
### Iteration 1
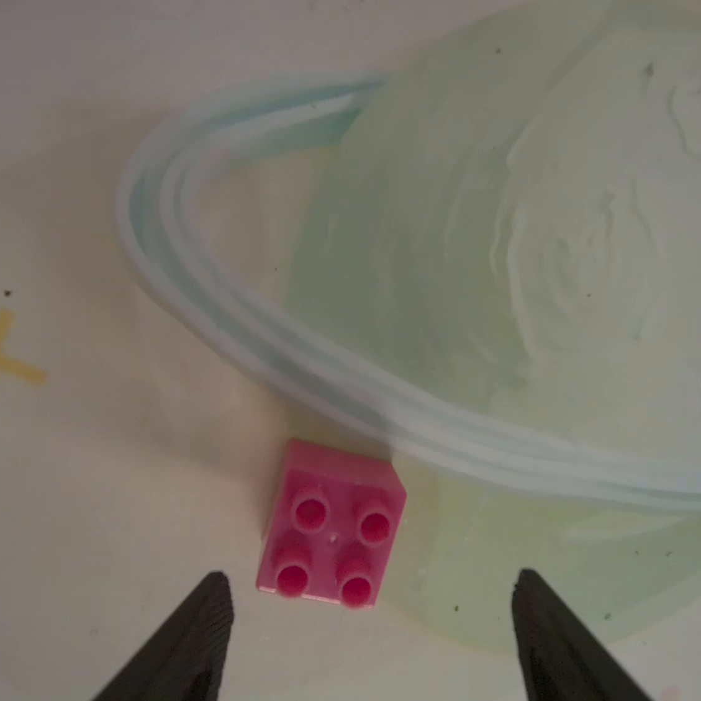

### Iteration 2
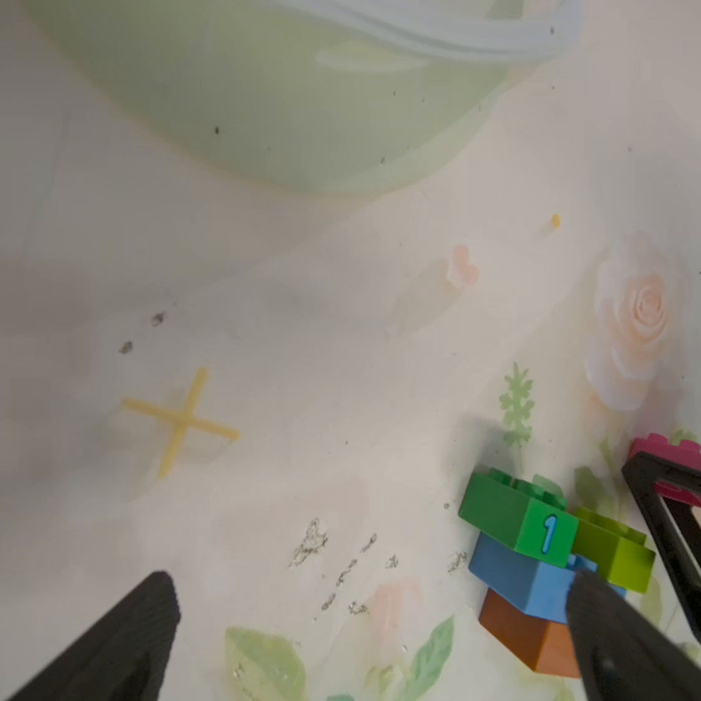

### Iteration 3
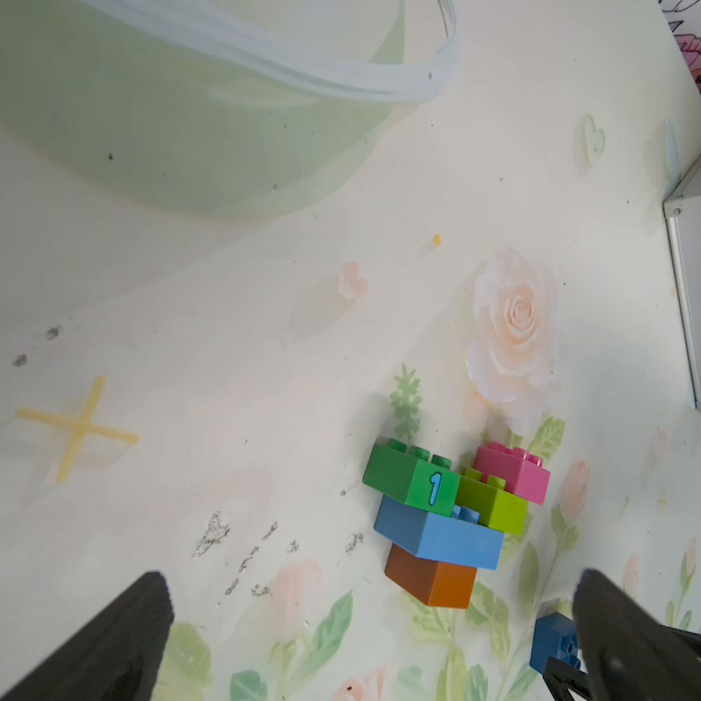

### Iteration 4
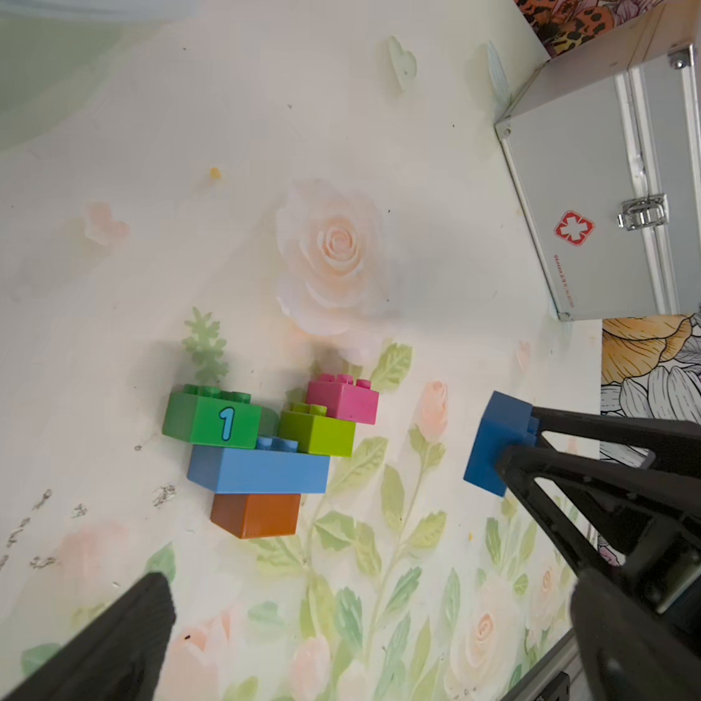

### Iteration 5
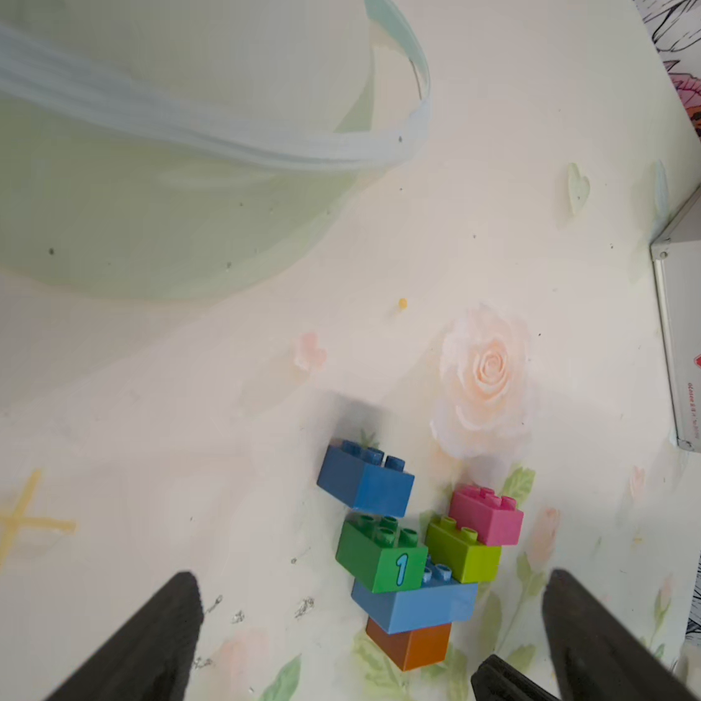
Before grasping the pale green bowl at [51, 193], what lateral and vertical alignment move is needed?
10.5 cm to the left and 7.2 cm up.
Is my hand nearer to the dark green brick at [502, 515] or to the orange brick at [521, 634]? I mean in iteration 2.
The dark green brick.
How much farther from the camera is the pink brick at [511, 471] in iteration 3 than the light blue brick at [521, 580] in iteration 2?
7.3 cm.
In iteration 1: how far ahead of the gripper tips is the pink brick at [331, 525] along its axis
1.4 cm.
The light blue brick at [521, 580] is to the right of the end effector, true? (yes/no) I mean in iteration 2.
Yes.
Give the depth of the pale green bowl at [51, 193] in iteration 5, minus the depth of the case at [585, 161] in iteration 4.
-27.4 cm.
